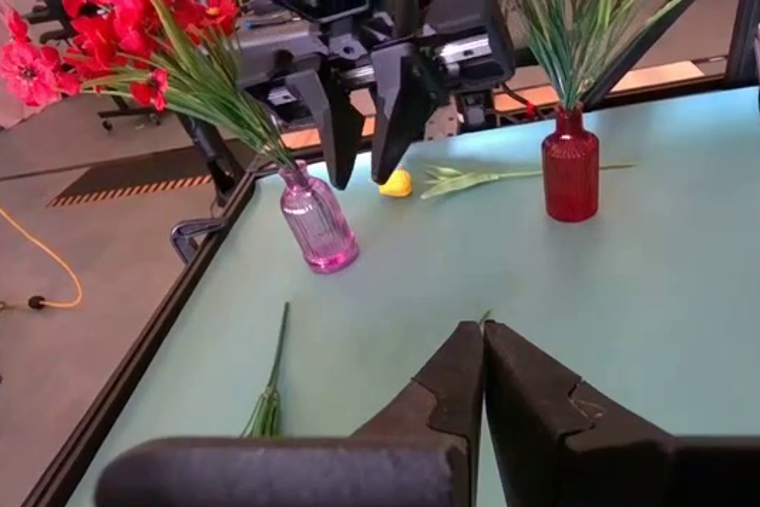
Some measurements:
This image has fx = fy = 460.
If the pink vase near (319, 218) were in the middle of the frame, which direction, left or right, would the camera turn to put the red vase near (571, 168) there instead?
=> right
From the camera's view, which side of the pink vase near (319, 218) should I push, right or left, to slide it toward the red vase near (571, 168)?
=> left
